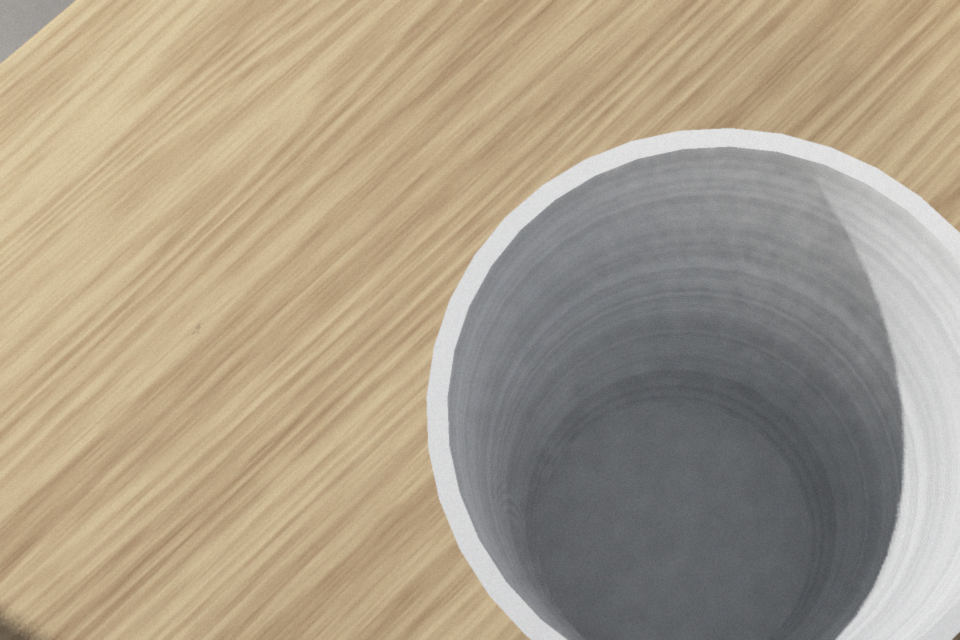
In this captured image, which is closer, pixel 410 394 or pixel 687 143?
pixel 687 143

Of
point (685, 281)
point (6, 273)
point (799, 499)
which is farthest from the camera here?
point (6, 273)

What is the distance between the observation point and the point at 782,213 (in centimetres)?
26.3

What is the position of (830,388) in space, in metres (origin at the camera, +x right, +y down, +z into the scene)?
(0.064, 0.012, 0.300)

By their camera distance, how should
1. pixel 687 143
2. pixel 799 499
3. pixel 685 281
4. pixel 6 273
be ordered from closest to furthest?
pixel 687 143, pixel 685 281, pixel 799 499, pixel 6 273

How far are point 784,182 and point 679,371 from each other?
78 millimetres

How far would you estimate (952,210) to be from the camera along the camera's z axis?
355 millimetres

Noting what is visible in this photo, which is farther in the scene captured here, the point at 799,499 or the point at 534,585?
the point at 799,499

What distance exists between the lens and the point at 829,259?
26.8 centimetres

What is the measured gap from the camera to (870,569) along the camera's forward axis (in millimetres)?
285

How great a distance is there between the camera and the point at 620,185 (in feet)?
0.831

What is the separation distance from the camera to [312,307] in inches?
13.87

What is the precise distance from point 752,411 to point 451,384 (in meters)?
0.109

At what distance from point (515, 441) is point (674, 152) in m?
0.071

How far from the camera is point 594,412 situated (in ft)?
1.091

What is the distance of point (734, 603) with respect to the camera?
32.7cm

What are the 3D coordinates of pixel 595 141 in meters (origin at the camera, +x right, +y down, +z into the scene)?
(0.025, -0.039, 0.362)

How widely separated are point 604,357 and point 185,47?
0.129 m

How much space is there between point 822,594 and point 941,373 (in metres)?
0.066

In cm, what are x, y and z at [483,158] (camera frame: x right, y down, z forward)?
(0.1, -3.5, 36.2)

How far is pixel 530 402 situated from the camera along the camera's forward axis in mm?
297

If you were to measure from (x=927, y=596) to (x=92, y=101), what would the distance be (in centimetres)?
21.7

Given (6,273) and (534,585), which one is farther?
(6,273)
